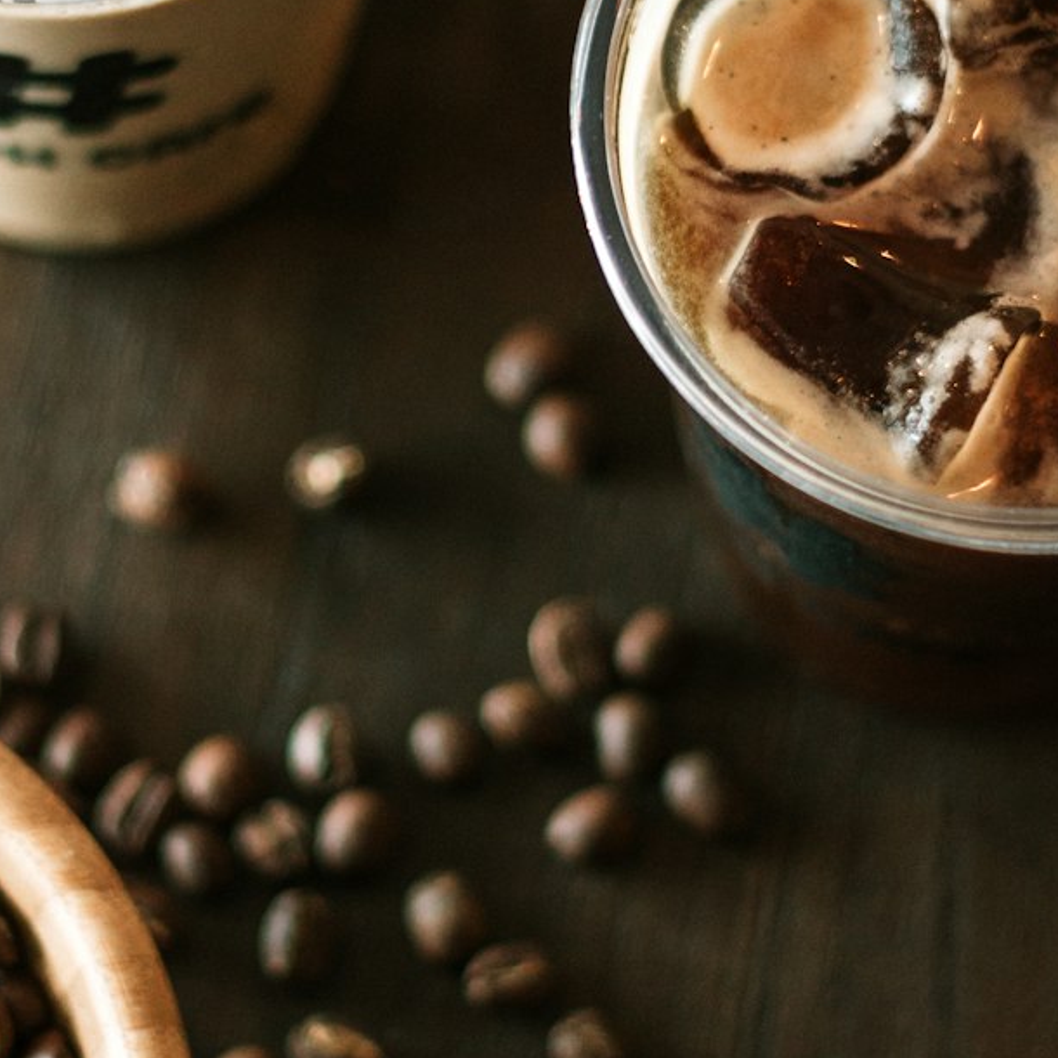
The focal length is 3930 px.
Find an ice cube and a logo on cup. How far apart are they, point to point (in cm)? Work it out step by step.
Ice cube: at (852, 306), depth ≈ 40.9 cm
Logo on cup: at (28, 84), depth ≈ 44.6 cm
Offset across the image ≈ 9.2 cm
Depth offset = 44.6 − 40.9 = 3.7 cm
Total distance = √(offset across the image² + depth offset²) = √(9.2² + 3.7²) = 9.9 cm
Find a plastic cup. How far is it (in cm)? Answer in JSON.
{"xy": [118, 25], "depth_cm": 43.3}
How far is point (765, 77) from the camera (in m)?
0.42
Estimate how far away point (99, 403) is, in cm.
48.7
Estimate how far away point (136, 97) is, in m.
0.45
